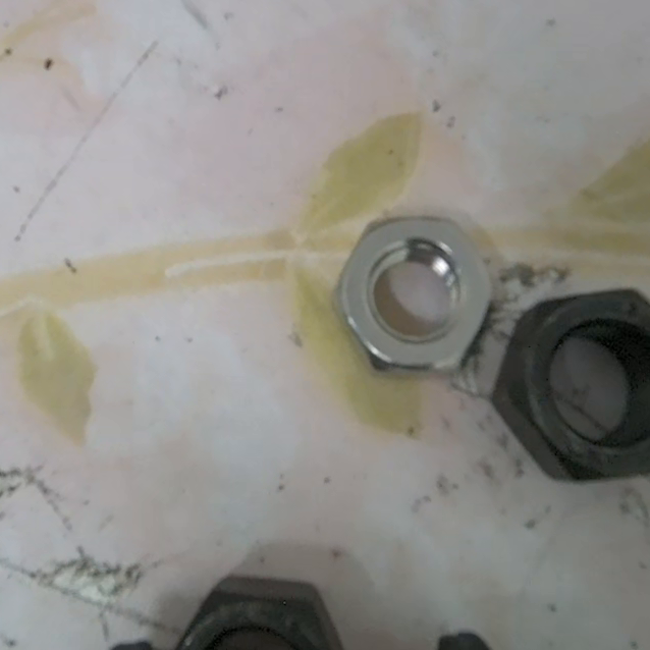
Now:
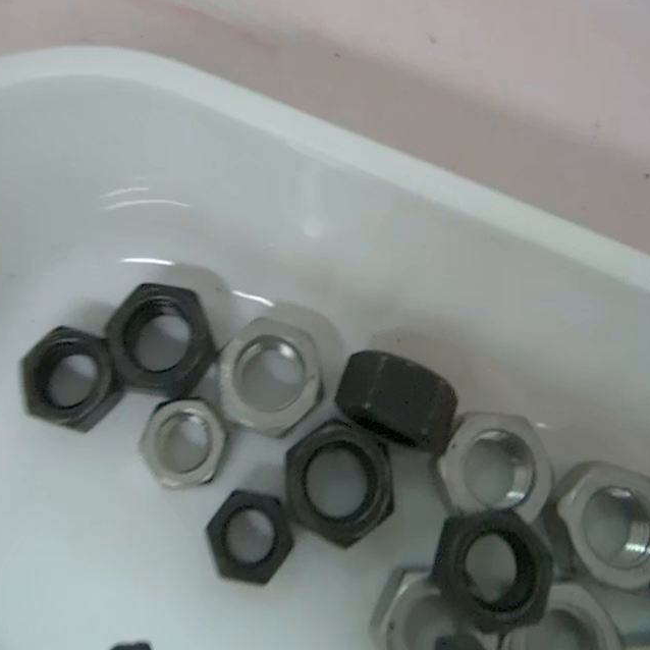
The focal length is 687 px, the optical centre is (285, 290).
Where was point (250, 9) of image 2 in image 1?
out of view
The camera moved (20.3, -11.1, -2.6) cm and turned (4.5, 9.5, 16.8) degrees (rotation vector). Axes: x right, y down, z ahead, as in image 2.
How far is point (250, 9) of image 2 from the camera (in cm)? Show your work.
Same point in image 1: out of view, so can't triangulate
Estimated depth: about 20.3 cm
